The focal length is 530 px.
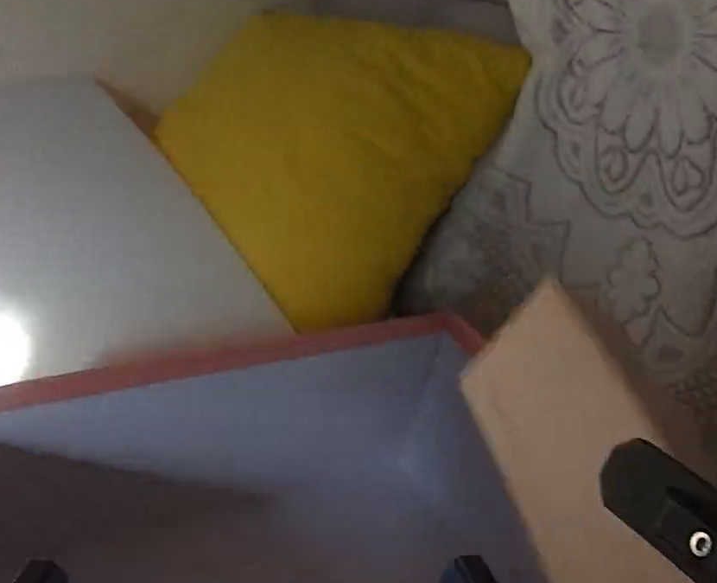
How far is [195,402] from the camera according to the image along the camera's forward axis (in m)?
0.272

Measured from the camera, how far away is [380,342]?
0.330 m

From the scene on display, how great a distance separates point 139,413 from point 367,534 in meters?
0.187

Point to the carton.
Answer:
[564, 466]

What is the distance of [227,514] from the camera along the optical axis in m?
0.333

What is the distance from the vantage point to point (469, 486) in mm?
347

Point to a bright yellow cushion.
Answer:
(339, 155)

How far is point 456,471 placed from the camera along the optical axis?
357 mm

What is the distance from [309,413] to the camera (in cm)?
32.5

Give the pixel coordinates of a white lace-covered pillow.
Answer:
[694,94]

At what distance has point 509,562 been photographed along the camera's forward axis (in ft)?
1.041

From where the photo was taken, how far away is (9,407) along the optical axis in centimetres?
21.1

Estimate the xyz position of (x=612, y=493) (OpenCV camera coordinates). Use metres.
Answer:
(0.065, 0.046, 0.118)

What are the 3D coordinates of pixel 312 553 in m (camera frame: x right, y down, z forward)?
(-0.027, 0.170, 0.325)

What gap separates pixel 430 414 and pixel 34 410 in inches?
10.19
